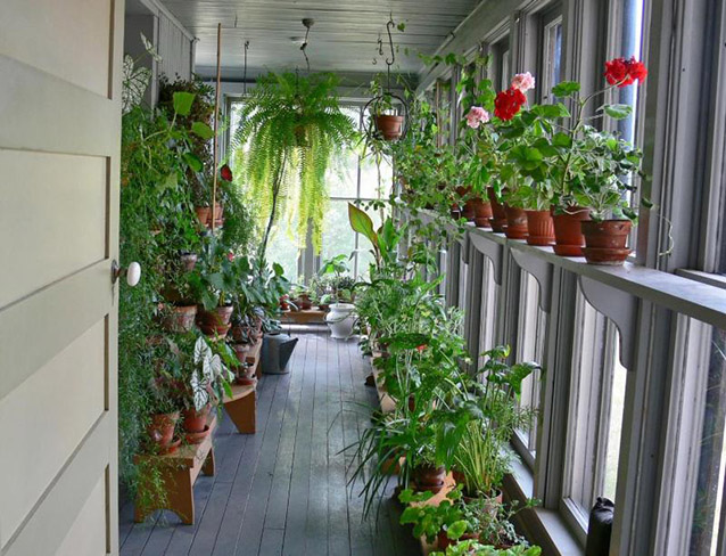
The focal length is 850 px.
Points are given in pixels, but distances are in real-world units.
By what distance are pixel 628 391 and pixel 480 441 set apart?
1.00m

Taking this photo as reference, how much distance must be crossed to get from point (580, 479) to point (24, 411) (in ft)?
6.28

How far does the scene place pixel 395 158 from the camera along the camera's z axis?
17.4ft

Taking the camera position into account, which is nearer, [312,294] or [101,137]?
[101,137]

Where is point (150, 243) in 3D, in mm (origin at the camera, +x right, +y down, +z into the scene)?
(-839, -137, 3357)

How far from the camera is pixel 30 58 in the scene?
1.56 m

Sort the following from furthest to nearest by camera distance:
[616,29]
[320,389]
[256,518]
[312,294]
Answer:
[312,294], [320,389], [256,518], [616,29]

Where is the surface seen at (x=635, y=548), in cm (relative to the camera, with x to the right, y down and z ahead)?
(68, 68, 213)

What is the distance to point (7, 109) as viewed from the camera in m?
1.41

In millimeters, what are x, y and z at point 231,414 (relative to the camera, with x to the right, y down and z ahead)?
(-757, 783, 4891)

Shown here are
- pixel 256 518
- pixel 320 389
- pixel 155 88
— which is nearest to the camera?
pixel 256 518

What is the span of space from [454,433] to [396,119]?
280 centimetres

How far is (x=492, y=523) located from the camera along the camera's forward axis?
273 cm

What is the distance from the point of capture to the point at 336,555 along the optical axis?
3.34 meters

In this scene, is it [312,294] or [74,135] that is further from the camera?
[312,294]

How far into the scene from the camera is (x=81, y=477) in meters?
2.00

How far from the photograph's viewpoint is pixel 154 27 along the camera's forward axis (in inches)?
187

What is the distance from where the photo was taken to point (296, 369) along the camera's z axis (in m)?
6.53

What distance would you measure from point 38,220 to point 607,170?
1.31m

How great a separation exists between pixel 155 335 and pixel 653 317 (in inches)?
86.9

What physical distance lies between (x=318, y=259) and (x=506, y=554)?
20.6 feet

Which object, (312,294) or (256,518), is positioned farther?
(312,294)

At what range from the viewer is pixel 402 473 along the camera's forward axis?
339cm
